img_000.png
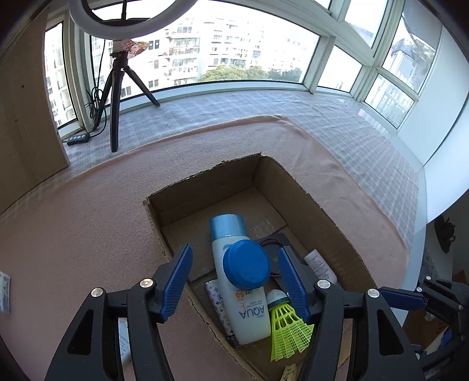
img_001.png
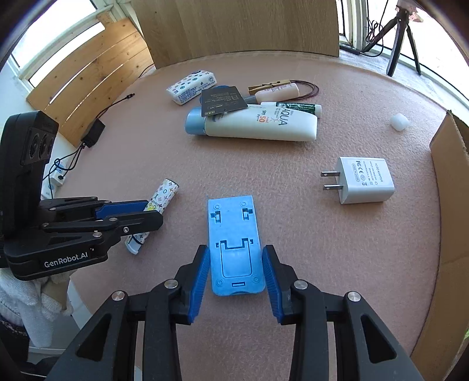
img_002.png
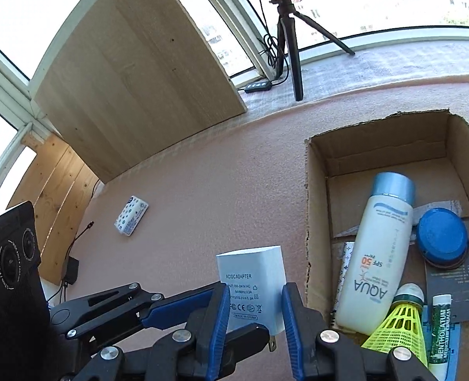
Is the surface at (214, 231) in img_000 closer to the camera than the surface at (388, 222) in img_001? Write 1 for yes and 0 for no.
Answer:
0
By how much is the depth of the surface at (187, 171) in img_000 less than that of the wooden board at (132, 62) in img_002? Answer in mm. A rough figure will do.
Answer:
152 mm
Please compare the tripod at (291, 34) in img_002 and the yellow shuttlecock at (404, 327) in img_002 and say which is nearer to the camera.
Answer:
The yellow shuttlecock
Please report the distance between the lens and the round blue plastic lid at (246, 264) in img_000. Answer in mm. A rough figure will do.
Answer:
About 152 mm
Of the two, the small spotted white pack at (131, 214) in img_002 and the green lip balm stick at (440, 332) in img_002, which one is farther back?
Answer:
The small spotted white pack
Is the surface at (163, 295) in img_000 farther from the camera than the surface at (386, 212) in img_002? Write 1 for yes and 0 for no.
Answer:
0
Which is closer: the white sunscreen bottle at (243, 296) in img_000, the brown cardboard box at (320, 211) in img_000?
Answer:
The white sunscreen bottle
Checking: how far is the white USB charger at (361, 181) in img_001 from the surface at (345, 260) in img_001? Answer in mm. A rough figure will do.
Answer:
About 61 mm
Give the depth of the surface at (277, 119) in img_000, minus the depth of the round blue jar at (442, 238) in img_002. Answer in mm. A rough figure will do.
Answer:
293 mm
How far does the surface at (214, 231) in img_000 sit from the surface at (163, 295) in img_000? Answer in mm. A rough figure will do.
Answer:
About 129 mm
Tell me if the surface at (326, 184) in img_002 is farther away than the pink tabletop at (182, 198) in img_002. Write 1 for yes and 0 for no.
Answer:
0
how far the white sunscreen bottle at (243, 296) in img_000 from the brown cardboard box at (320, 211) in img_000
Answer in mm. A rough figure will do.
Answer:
About 132 mm
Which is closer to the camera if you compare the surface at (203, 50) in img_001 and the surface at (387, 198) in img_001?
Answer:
The surface at (387, 198) in img_001
